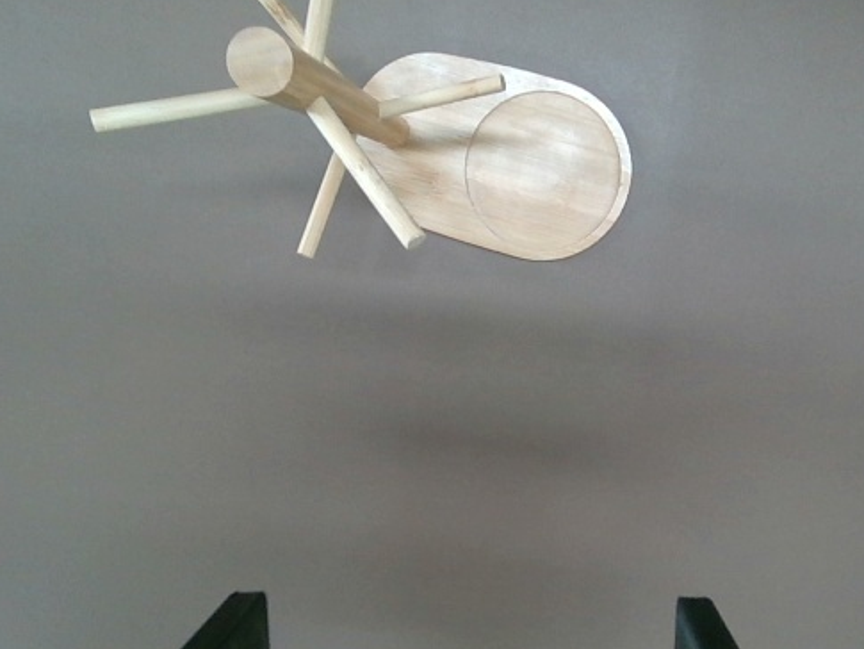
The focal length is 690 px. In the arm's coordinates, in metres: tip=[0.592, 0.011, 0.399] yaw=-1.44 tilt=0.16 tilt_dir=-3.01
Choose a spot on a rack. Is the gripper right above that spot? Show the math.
Rack: pixel (531, 168)
Where the gripper would land: (505, 301)
Error right in the picture ≈ 0.022 m
Error up in the picture ≈ 0.102 m
Picture right, in the arm's axes = (cos(yaw), sin(yaw)) = (cos(-1.44), sin(-1.44)) = (0.130, -0.991)
Picture up, in the arm's axes = (-sin(yaw), cos(yaw)) = (0.991, 0.130)
Move = error right × picture right + error up × picture up = 0.022 × (0.130, -0.991) + 0.102 × (0.991, 0.130) = (0.104, -0.009) m
Target = tip + move = (0.592, 0.011) + (0.104, -0.009) = (0.696, 0.002) m
Distance to move = √(0.104² + (-0.009)²) = 0.104 m
Lined up (within 0.02 m)? 0.104 ≥ 0.02, so no
